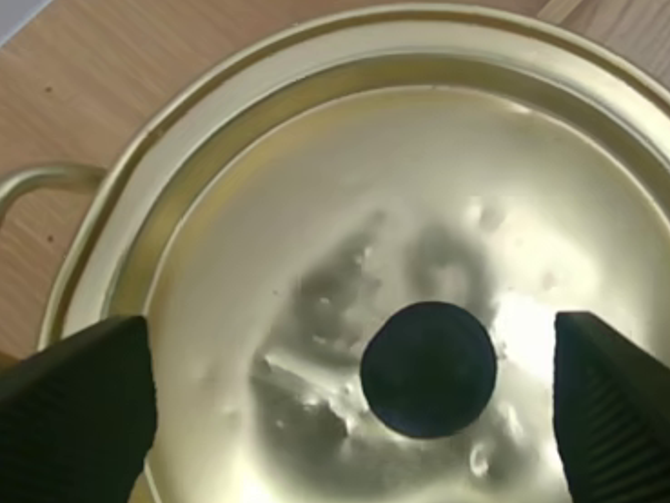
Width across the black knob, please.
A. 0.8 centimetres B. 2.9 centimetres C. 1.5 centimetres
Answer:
B
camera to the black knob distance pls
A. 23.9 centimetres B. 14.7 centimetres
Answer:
B
